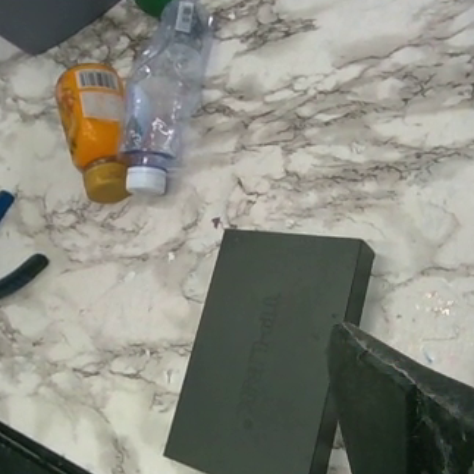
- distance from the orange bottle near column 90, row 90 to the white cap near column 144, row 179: 10.0 cm.
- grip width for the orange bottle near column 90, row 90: 5.2 cm.
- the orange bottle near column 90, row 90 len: 12.3 cm.
